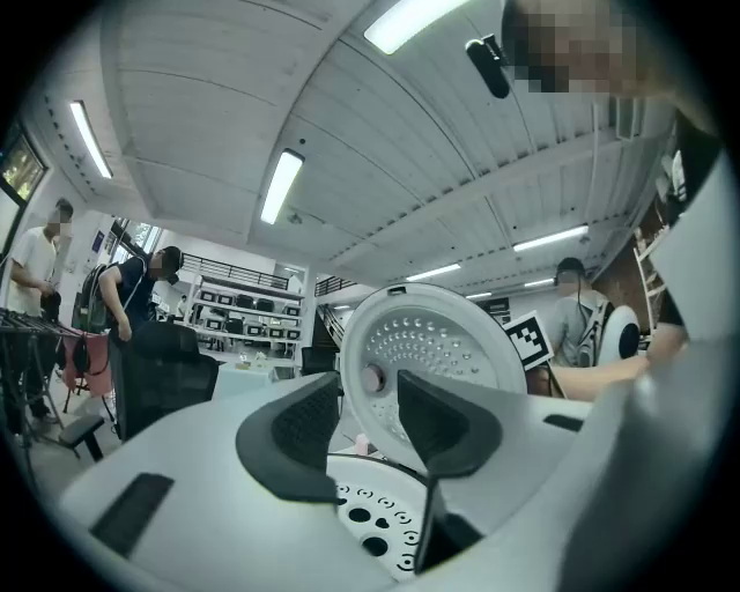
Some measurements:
Depth ordering question: the surface at (x=360, y=214) in front of the surface at (x=308, y=244) relative to the camera? -> yes
Depth ordering question: the surface at (x=251, y=184) in front of the surface at (x=396, y=229) relative to the camera? -> yes
Depth ordering question: the surface at (x=404, y=167) in front of the surface at (x=468, y=250) relative to the camera? -> yes
is the surface at (x=516, y=205) further away than 400cm from cam -> no
Give the 3D distance separating the surface at (x=468, y=250) and the surface at (x=516, y=205). (Unit: centimeters) -> Straight line: 131cm.
